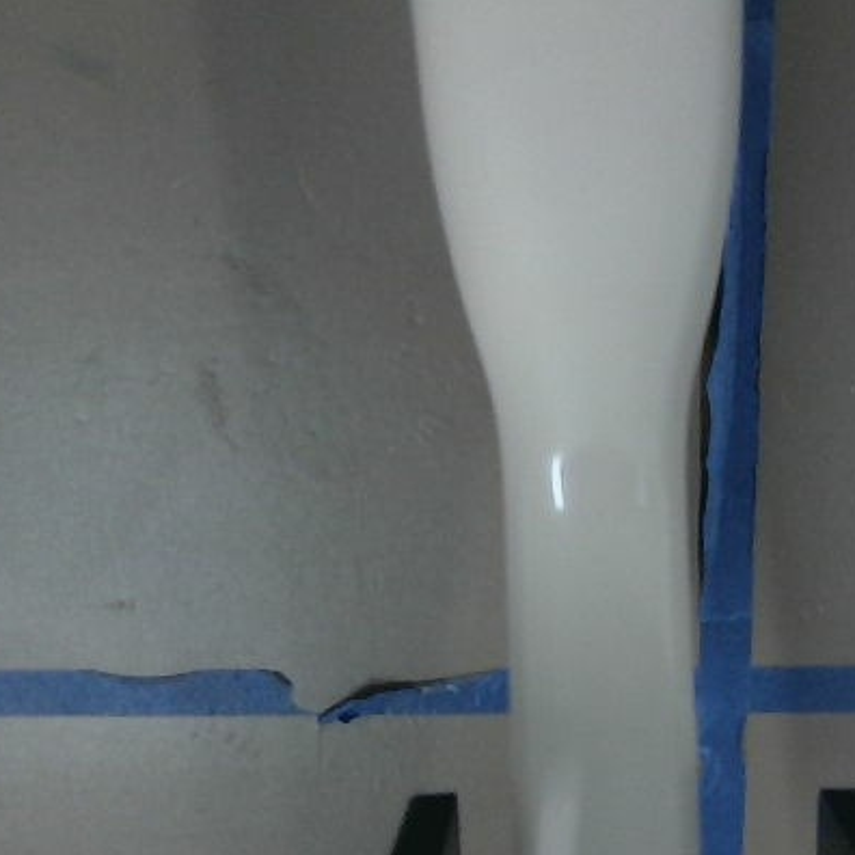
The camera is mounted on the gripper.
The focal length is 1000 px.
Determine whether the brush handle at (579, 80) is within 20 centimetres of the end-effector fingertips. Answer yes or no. yes
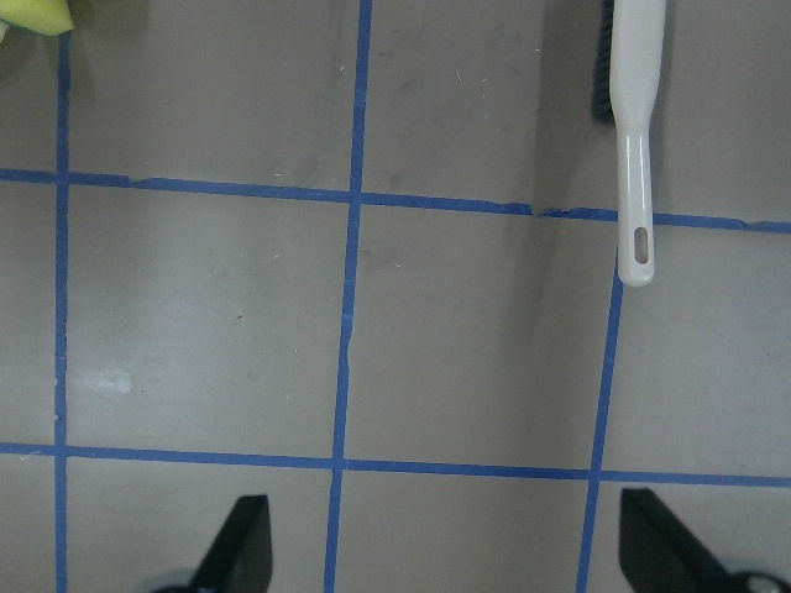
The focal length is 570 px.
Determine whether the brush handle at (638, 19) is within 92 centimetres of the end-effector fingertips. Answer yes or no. yes
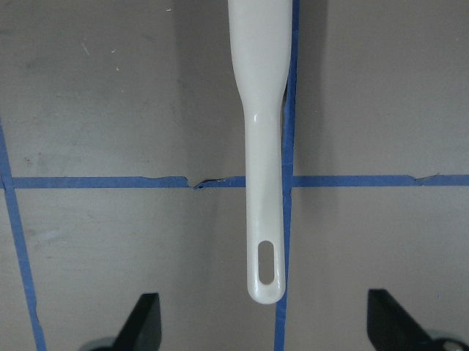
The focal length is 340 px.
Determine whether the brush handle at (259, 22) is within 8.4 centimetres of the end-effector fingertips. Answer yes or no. no
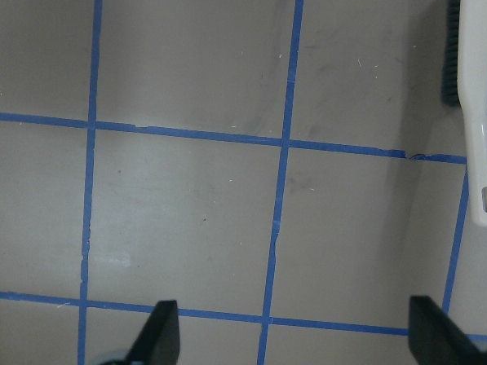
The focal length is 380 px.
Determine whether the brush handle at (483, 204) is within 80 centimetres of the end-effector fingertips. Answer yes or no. yes
